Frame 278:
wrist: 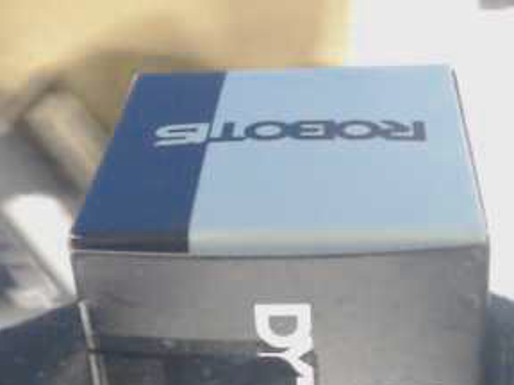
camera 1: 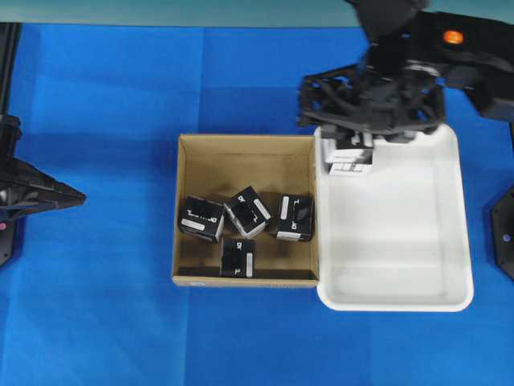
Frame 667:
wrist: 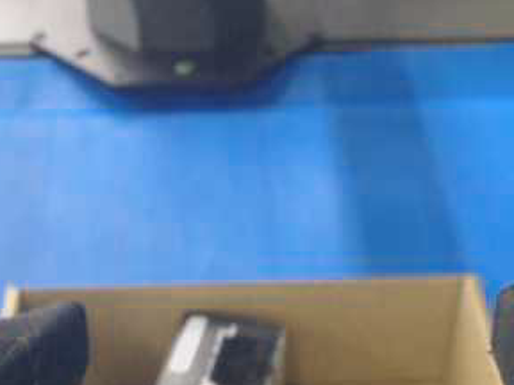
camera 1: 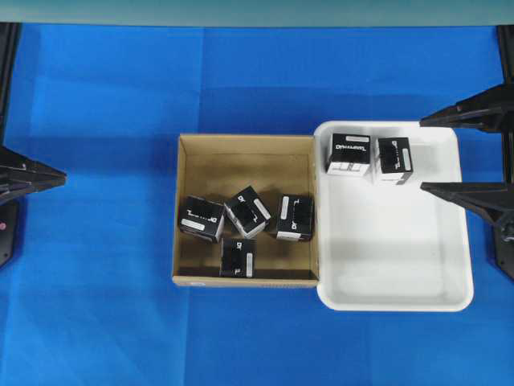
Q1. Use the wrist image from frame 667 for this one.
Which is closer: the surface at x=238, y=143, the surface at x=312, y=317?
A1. The surface at x=312, y=317.

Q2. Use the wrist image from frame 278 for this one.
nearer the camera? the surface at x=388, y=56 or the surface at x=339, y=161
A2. The surface at x=339, y=161.

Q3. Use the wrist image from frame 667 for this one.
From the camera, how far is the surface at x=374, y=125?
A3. Approximately 75.4 cm.

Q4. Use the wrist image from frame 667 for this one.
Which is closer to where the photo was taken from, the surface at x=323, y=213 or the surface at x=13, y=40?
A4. The surface at x=323, y=213.

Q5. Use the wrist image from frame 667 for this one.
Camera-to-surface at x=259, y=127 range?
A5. Approximately 74.8 cm.

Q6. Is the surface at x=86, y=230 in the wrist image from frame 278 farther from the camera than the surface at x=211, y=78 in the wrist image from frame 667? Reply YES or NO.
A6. NO.

